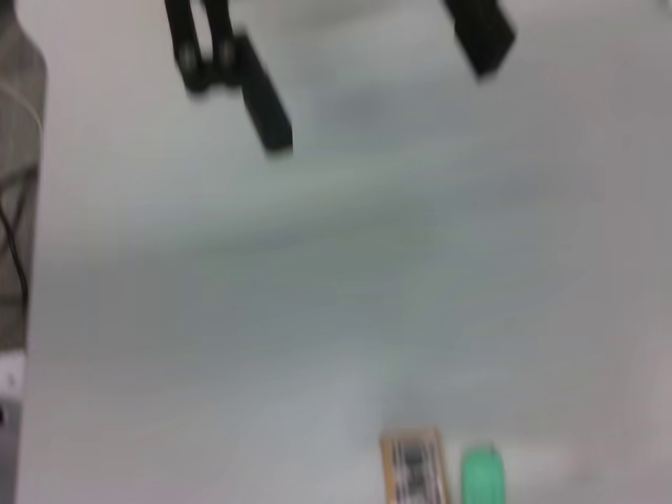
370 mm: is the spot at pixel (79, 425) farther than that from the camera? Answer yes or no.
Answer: No
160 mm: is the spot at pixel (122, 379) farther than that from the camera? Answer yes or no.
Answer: Yes
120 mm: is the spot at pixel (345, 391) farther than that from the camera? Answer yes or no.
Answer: Yes
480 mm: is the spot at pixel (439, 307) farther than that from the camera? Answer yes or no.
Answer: No
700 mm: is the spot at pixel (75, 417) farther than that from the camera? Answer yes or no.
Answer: No
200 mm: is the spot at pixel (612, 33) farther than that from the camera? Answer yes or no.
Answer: Yes
